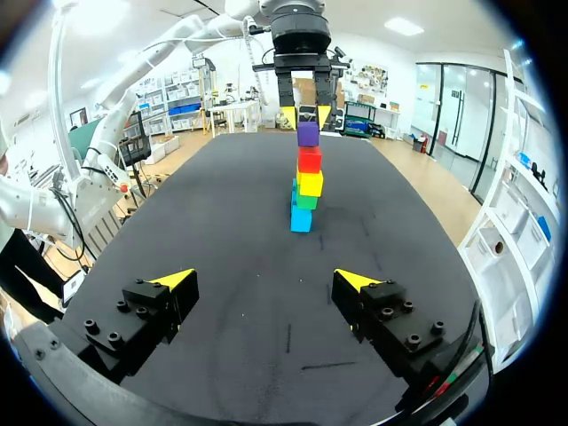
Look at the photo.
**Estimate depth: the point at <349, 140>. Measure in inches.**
The point at <349, 140> sits about 28.2 in away.

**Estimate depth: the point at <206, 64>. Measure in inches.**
The point at <206, 64> sits about 119.6 in away.

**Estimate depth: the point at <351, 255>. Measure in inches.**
The point at <351, 255> sits about 9.9 in away.

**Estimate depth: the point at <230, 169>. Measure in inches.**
The point at <230, 169> sits about 18.9 in away.

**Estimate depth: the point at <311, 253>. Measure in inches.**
The point at <311, 253> sits about 10.2 in away.

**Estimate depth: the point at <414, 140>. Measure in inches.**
The point at <414, 140> sits about 128.9 in away.

